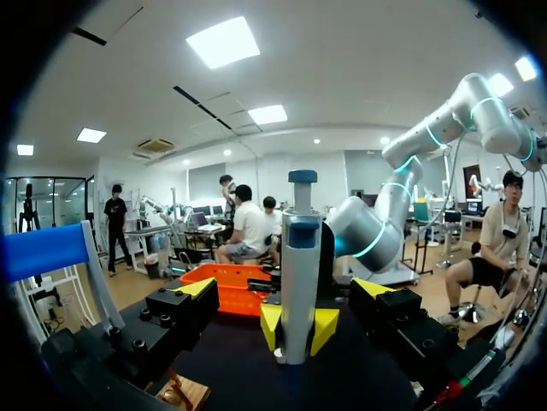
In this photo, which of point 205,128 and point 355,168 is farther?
point 355,168

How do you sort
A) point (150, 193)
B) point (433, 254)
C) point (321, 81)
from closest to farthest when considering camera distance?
1. point (321, 81)
2. point (433, 254)
3. point (150, 193)

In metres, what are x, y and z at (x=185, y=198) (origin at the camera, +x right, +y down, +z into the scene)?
(-3.559, -0.582, 6.048)

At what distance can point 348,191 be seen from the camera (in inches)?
200.53

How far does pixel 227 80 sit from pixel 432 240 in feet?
15.792

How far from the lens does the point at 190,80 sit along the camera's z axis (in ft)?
5.071

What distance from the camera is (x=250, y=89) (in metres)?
2.044

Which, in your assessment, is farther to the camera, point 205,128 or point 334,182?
point 334,182

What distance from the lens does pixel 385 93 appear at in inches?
79.16

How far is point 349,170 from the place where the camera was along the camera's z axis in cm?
507.4

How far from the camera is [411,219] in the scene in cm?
205.3

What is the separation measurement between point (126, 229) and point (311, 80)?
4965mm

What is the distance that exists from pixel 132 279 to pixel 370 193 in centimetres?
616.2

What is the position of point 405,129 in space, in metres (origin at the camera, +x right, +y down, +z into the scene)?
(2.812, -1.917, 3.101)

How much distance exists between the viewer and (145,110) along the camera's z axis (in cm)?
181.4

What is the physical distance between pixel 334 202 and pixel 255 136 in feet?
9.562

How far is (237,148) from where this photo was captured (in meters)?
4.350

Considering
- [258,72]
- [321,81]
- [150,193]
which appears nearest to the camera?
[258,72]

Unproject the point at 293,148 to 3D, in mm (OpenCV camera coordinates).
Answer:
(321, -1808, 4799)

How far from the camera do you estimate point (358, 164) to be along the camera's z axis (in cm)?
502.1

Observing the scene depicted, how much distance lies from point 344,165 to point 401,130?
2.141 metres

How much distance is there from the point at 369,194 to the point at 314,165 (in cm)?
187.8

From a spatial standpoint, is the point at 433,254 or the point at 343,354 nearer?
the point at 343,354
